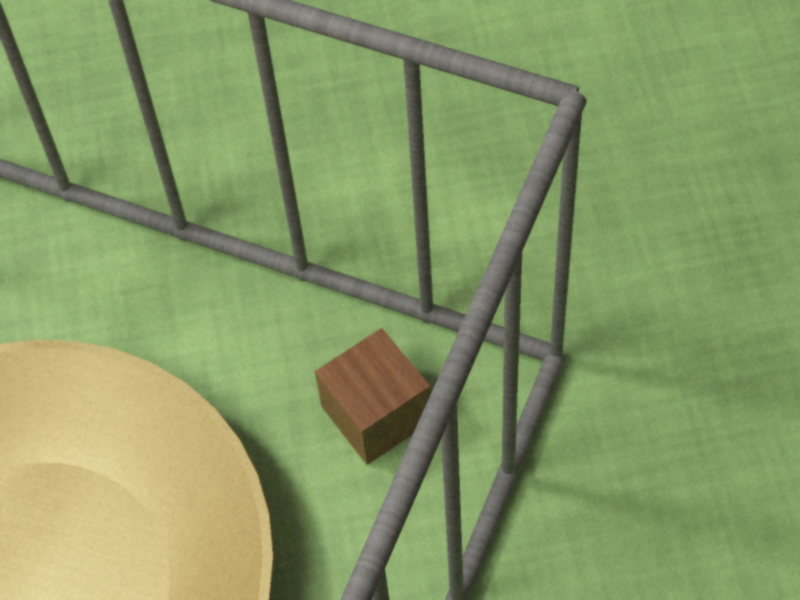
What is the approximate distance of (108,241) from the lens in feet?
2.02

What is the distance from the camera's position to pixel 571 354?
585 millimetres

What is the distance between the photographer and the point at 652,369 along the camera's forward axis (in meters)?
0.58

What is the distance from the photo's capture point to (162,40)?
65.8 centimetres

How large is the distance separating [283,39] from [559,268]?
0.596 feet

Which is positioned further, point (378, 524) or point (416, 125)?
point (416, 125)

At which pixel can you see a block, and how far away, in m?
(373,395), 0.551 m

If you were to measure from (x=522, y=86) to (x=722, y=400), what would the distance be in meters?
0.17

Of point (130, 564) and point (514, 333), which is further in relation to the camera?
point (130, 564)

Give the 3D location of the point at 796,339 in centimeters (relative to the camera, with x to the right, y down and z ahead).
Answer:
(13.3, 1.3, 58.4)

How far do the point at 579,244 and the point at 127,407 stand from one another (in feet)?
0.54

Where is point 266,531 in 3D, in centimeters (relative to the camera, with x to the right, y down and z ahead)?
(-4.1, 7.1, 53.2)

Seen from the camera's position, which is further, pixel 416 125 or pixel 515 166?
pixel 515 166

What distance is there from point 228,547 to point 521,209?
0.17 m

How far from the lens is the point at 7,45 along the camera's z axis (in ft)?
1.78

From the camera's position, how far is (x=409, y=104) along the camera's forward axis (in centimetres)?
48.2

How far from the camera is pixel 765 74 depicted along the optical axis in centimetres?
63.8

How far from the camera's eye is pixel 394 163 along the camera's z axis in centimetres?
62.6
